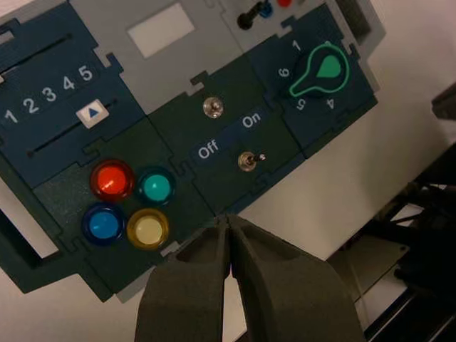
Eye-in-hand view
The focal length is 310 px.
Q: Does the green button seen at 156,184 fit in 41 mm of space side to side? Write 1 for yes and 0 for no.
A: 1
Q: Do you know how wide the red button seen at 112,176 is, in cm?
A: I'd say 3 cm.
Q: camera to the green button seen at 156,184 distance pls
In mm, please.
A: Roughly 235 mm from the viewpoint.
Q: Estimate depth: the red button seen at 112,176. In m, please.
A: Approximately 0.23 m.
